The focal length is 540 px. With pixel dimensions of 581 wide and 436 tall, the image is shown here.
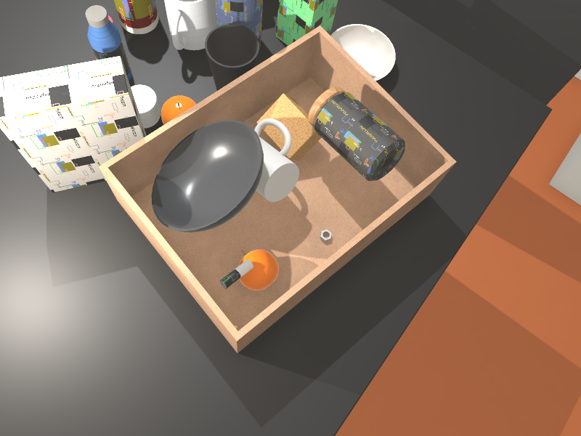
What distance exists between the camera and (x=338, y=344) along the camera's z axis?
786mm

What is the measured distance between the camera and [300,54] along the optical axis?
85.2 centimetres

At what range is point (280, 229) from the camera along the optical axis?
83.9cm

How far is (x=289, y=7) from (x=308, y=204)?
327 millimetres

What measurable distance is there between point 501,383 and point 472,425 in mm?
155

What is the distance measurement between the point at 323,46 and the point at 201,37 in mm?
220

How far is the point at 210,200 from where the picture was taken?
0.77m

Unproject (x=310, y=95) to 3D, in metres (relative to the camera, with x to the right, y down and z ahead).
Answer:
(0.035, -0.212, 0.932)

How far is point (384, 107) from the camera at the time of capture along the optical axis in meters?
0.82

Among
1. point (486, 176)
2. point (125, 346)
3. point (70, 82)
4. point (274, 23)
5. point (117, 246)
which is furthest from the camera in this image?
point (274, 23)

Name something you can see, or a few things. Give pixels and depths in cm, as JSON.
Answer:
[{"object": "bowl", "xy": [208, 176], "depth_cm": 79.7}, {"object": "bottle", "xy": [105, 37], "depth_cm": 80.5}, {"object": "battery", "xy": [236, 274], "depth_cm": 72.9}]

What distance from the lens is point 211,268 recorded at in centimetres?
80.8

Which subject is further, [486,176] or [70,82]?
[486,176]

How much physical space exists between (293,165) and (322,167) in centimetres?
12.6

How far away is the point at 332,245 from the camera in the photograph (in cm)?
83.8

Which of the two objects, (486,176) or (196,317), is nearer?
(196,317)

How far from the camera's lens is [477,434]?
152.6cm

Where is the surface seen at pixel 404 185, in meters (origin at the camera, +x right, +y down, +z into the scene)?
(0.188, -0.053, 0.885)
